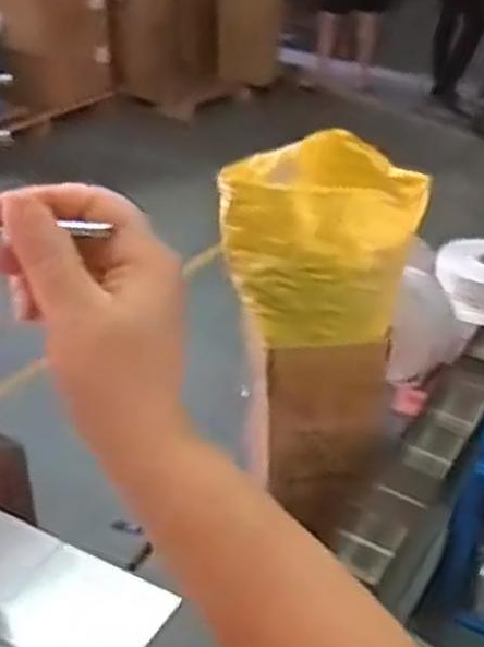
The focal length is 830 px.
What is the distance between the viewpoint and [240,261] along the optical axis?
1.643m

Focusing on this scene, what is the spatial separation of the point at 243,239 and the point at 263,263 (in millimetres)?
60

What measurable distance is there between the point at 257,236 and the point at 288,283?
10.8 cm

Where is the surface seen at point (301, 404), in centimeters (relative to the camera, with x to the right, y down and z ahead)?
(12.3, 16.3, 169.0)

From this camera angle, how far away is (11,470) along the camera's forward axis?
2.896 ft

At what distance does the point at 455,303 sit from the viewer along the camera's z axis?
2.434m

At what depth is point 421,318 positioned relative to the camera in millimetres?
2361

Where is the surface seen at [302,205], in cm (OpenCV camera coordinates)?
(11.6, -22.3, 156.4)

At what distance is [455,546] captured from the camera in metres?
1.623

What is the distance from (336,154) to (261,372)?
1.660 ft

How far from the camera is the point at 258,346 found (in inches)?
65.44

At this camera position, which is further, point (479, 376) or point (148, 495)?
point (479, 376)

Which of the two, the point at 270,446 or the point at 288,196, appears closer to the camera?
the point at 288,196

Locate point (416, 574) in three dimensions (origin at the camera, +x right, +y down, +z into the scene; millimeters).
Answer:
(344, 491, 1608)

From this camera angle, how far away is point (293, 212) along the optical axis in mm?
1573

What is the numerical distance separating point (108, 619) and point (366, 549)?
905 millimetres

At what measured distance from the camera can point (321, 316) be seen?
5.269 ft

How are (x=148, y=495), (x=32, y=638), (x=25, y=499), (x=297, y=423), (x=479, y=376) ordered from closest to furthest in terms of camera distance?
(x=148, y=495), (x=32, y=638), (x=25, y=499), (x=297, y=423), (x=479, y=376)

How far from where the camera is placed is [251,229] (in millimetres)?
1618

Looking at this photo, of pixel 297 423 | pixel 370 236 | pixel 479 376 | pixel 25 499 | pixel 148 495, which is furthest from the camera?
pixel 479 376

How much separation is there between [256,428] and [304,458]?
0.121 m

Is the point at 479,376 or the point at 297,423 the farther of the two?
the point at 479,376

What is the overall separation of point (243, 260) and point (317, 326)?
0.195 meters
